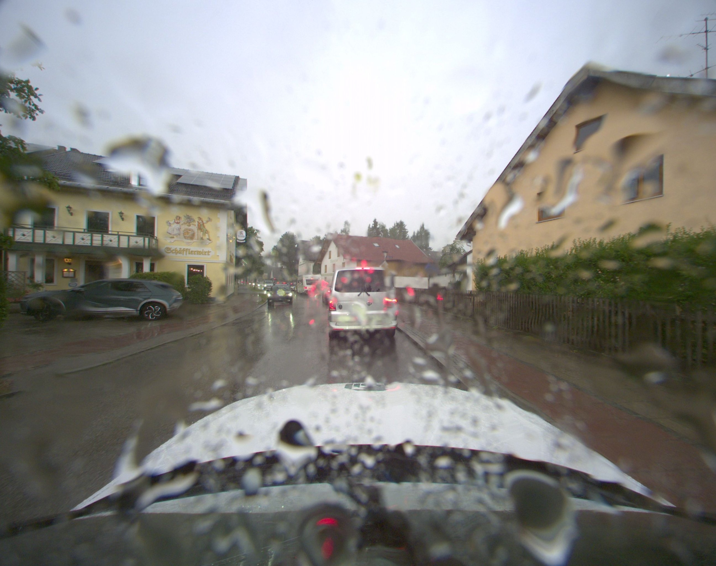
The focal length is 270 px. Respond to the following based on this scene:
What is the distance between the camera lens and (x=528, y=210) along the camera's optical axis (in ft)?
37.7

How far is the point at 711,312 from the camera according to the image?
3.45m

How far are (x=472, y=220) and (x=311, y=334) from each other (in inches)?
423

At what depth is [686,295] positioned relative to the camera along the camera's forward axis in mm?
3808

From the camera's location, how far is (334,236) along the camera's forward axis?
4266 cm

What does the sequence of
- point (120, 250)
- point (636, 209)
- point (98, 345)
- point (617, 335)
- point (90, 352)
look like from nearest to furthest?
point (617, 335) < point (90, 352) < point (98, 345) < point (636, 209) < point (120, 250)

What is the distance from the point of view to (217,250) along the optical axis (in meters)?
18.4

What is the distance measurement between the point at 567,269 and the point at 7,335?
1406 centimetres

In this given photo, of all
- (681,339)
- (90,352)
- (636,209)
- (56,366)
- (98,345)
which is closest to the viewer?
(681,339)

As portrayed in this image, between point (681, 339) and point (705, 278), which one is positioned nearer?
point (705, 278)

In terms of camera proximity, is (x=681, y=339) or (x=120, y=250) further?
(x=120, y=250)

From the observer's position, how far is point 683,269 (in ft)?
12.8

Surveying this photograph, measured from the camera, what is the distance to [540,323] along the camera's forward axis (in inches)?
258

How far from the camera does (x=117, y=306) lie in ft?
33.5

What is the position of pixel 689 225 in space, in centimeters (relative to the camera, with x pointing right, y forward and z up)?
(878, 720, 147)

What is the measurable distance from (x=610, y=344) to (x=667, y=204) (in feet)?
20.0

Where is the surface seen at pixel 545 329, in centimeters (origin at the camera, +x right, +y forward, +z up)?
(421, 619, -109)

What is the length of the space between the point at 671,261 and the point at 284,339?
7637mm

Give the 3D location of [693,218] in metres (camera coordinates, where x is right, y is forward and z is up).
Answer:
(8.81, 7.14, 1.65)

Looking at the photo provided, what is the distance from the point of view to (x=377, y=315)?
6784 millimetres

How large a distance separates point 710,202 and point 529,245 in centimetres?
492

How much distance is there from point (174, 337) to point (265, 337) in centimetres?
301

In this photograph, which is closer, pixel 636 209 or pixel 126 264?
pixel 636 209
